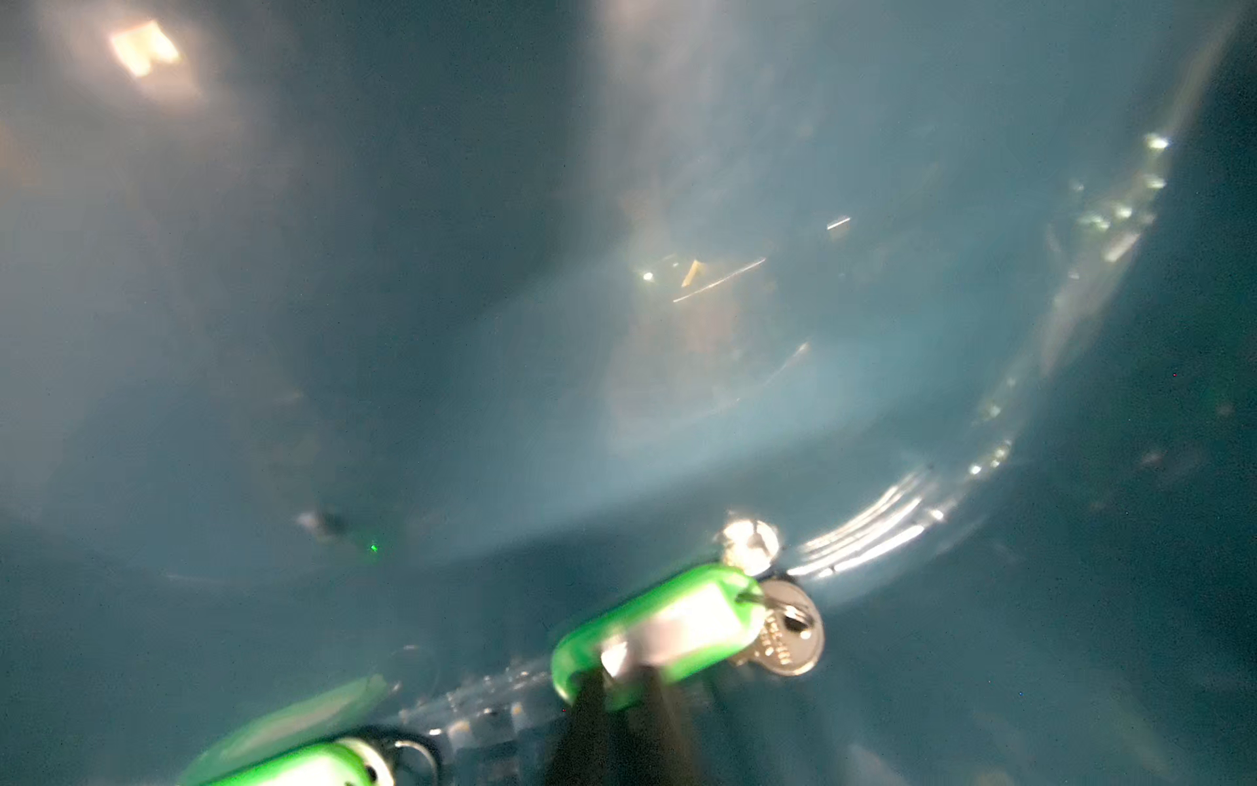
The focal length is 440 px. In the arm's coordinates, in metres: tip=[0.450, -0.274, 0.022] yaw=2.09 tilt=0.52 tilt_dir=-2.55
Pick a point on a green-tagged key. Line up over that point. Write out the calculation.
Green-tagged key: at (696, 620)
Spot straight below the gripper: (623, 656)
Error right in the image ≈ 0.016 m
Error up in the image ≈ 0.008 m
Image right, in the arm's axes = (cos(yaw), sin(yaw)) = (cos(2.09), sin(2.09)) = (-0.496, 0.868)
Image up, in the arm's axes = (-sin(yaw), cos(yaw)) = (-0.868, -0.496)
Move = error right × image right + error up × image up = 0.016 × (-0.496, 0.868) + 0.008 × (-0.868, -0.496) = (-0.015, 0.010) m
Target = tip + move = (0.450, -0.274) + (-0.015, 0.010) = (0.435, -0.264) m
Distance to move = √((-0.015)² + 0.010²) = 0.018 m
Lined up already (within 0.02 m)? 0.018 < 0.02, so yes
